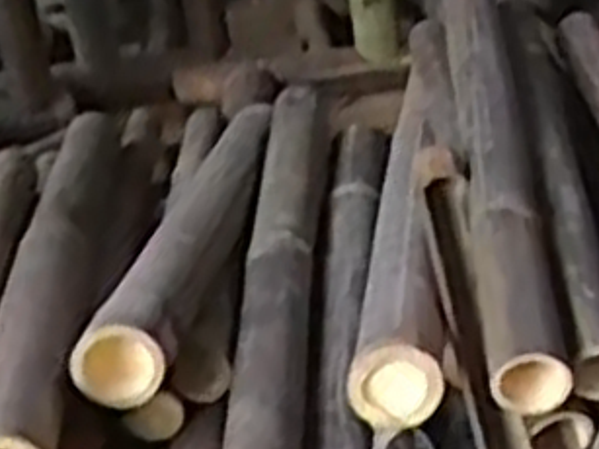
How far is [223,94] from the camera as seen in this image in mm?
1926

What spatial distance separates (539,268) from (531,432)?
0.432 ft

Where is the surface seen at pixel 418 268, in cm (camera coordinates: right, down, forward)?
(10.0, 3.7, 110.2)

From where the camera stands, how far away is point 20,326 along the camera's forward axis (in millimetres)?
1125

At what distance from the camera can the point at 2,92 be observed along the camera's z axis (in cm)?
193.3

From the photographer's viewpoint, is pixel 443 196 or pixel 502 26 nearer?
pixel 443 196

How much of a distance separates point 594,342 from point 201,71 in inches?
41.85

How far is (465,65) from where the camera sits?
1.295 meters

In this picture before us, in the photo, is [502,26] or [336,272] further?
[502,26]

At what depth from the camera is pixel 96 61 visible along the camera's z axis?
2008 mm

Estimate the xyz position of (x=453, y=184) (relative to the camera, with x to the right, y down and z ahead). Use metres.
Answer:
(0.135, -0.035, 1.154)

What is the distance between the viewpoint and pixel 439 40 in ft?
4.708

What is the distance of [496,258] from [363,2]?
3.012 ft

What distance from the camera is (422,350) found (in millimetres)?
976

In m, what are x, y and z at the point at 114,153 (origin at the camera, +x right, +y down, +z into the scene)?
(-0.221, -0.087, 1.649)

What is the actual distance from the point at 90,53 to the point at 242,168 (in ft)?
2.271

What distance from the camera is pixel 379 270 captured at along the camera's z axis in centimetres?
115.5

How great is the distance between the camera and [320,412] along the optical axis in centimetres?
107.2

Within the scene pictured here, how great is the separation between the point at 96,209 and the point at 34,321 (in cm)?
34.9

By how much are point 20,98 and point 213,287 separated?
806 mm
